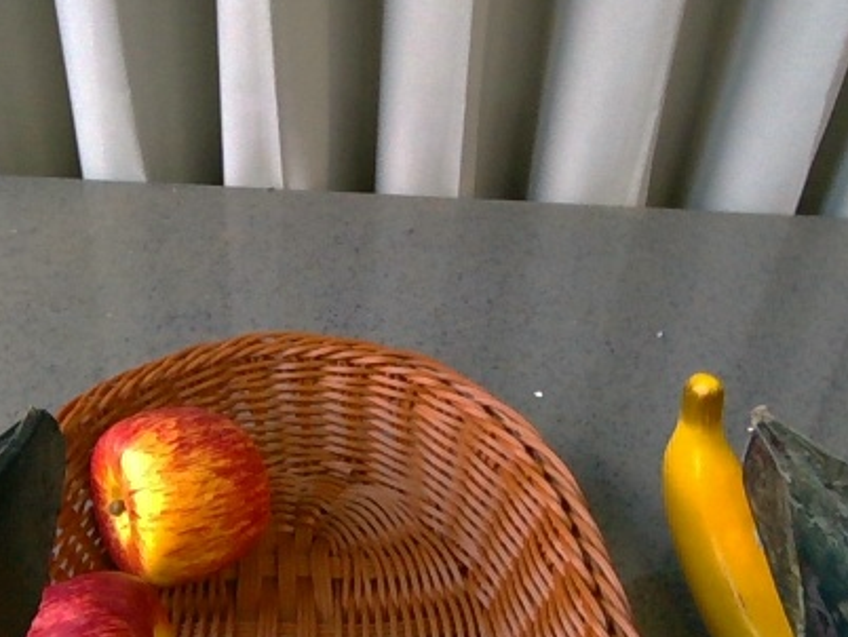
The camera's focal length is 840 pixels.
Prompt: In the wrist camera image, what side-to-side and up-down translation aligns the tool tip with the apple basket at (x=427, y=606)? [cm]
Response: Right by 3.5 cm, down by 21.9 cm

Prompt: how far ahead of the gripper tips is the apple basket along its axis
[cm]
Response: 14.7 cm

